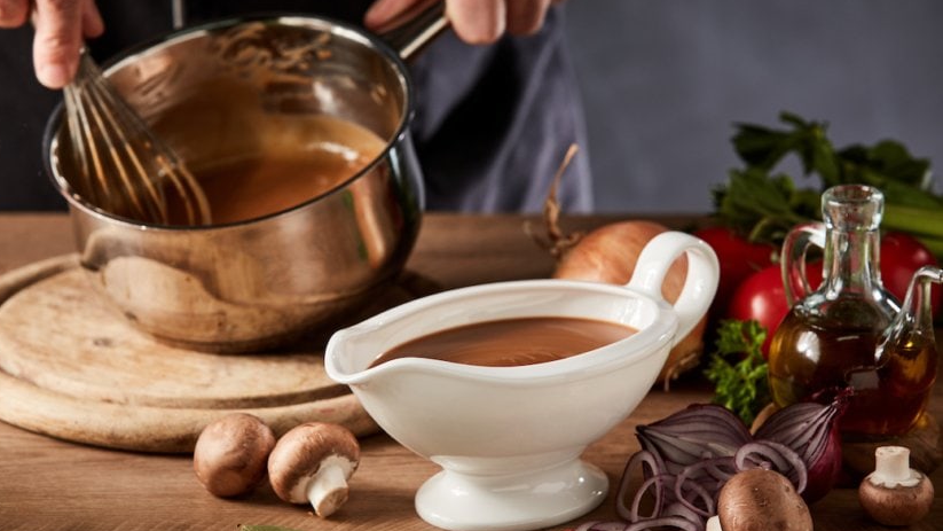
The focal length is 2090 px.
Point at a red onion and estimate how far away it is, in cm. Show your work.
Pixel: (693, 436)
Edge pixels: (641, 444), (746, 427)
Apparent size = sqrt((746 - 641)^2 + (444 - 427)^2) = 106 px
Physical size: about 5.4 cm
Depth = focal length * physical size / apparent size = 2090 * 5.4 / 106 = 106.5 cm
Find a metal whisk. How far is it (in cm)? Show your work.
Pixel: (125, 156)
Edge pixels: (68, 85), (187, 223)
Apparent size = sqrt((187 - 68)^2 + (223 - 85)^2) = 182 px
Physical size: about 11.2 cm
Depth = focal length * physical size / apparent size = 2090 * 11.2 / 182 = 128.6 cm
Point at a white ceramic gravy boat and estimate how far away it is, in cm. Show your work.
Pixel: (520, 404)
Edge pixels: (400, 442), (713, 294)
Apparent size = sqrt((713 - 400)^2 + (442 - 294)^2) = 346 px
Physical size: about 17.0 cm
Depth = focal length * physical size / apparent size = 2090 * 17.0 / 346 = 102.7 cm
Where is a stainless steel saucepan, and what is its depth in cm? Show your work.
Pixel: (277, 246)
Edge pixels: (143, 328), (432, 5)
Apparent size = sqrt((432 - 143)^2 + (328 - 5)^2) = 433 px
Physical size: about 25.7 cm
Depth = focal length * physical size / apparent size = 2090 * 25.7 / 433 = 124.0 cm
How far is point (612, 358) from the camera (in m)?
1.00
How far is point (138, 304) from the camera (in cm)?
122.9
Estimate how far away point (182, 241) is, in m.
1.18
